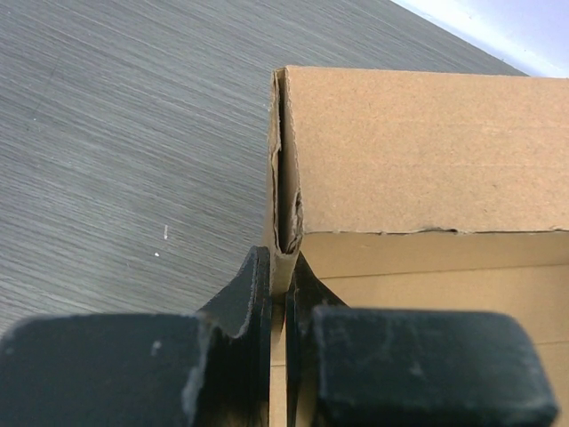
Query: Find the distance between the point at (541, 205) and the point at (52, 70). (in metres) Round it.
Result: 0.33
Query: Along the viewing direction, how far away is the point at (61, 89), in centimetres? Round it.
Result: 27
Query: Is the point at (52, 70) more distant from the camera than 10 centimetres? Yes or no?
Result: Yes
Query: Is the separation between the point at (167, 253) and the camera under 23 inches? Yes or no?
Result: Yes
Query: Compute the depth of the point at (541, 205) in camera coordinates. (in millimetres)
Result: 102
